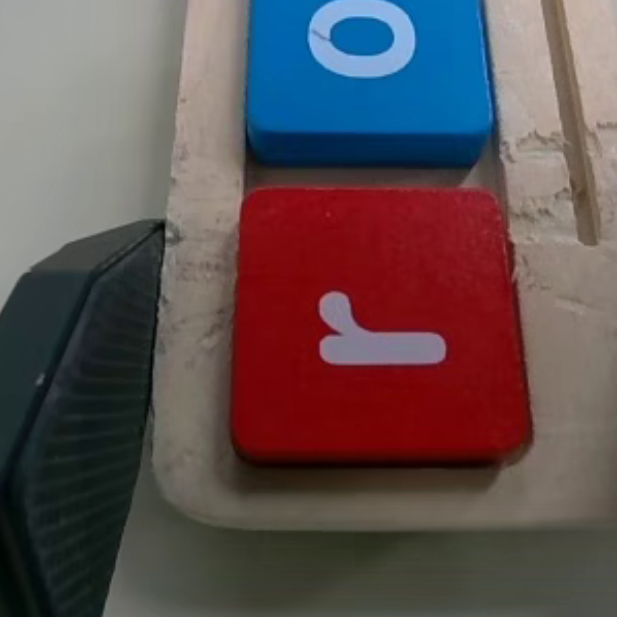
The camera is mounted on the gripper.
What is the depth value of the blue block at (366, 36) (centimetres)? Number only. 10.5
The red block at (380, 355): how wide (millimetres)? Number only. 31
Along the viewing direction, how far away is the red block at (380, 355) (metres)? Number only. 0.088
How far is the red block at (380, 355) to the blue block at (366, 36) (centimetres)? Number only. 4.2
